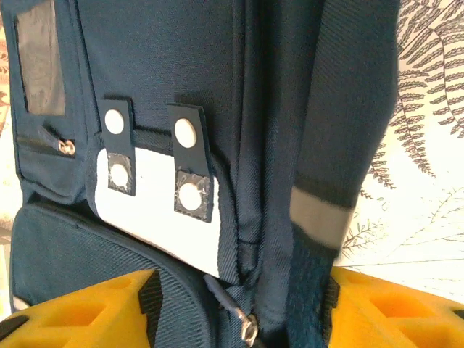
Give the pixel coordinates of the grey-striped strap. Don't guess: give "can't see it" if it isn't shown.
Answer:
322,217
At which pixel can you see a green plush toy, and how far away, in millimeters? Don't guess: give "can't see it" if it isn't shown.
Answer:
can't see it
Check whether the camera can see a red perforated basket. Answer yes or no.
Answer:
no
